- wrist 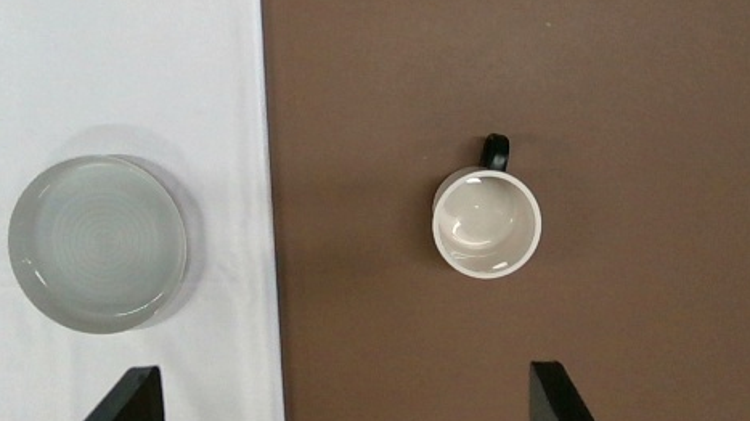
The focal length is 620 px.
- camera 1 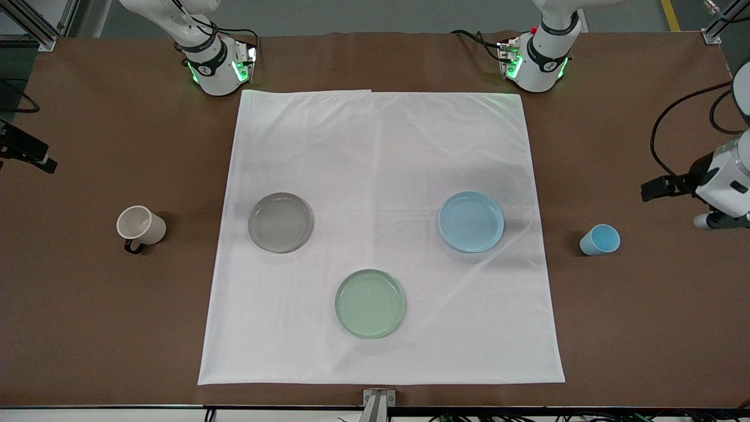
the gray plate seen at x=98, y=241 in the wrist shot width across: 7.3 inches
